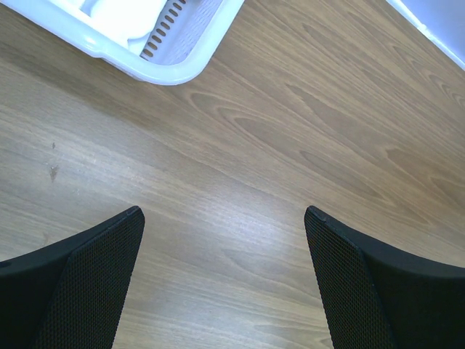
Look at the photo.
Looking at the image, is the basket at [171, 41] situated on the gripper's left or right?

left

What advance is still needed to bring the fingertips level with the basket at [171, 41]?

22.2 cm

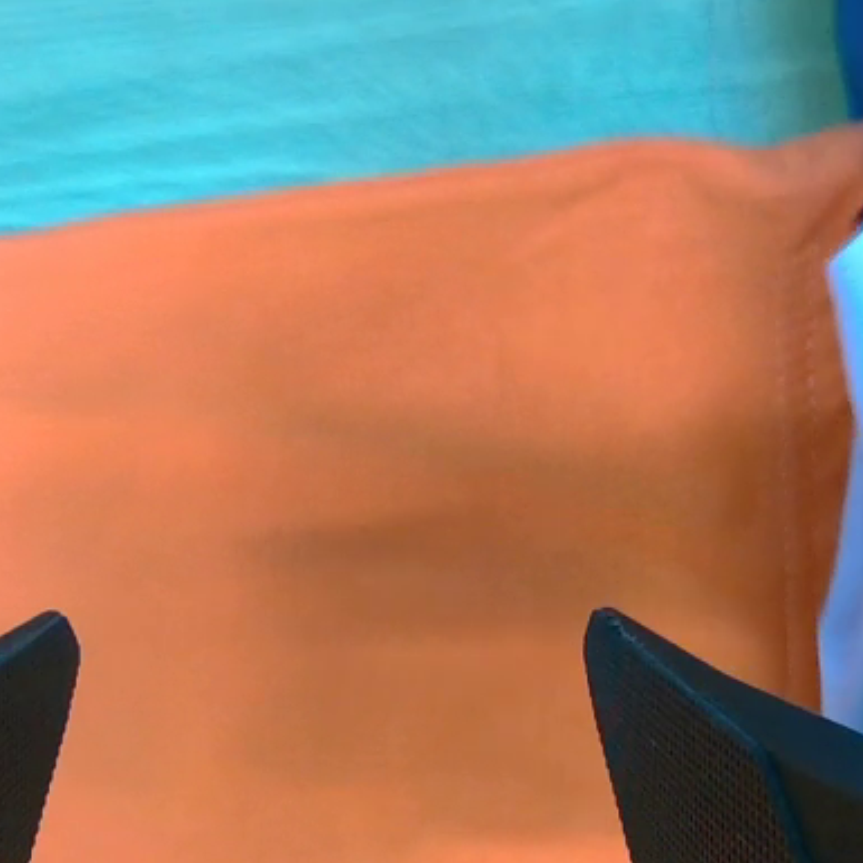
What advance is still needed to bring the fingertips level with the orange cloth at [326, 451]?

5.8 cm

